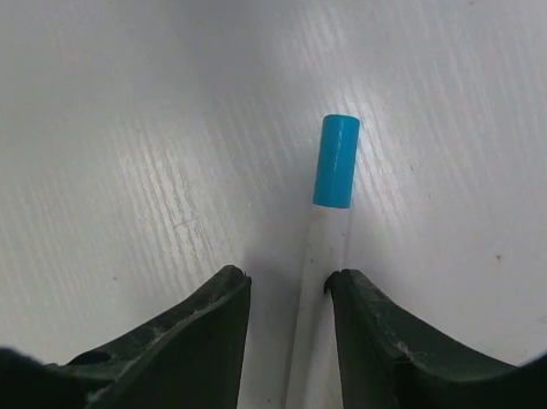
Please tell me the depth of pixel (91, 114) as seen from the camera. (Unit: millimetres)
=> Roughly 161 millimetres from the viewpoint.
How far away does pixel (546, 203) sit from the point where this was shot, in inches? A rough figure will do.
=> I'd estimate 6 inches.
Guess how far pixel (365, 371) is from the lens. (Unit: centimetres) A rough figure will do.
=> Pixel (365, 371) sits about 8 centimetres away.
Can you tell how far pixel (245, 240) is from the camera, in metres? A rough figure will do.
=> I'd say 0.16 metres.
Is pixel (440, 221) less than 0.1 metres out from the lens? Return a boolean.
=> false
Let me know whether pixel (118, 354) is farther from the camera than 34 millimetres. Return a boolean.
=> true
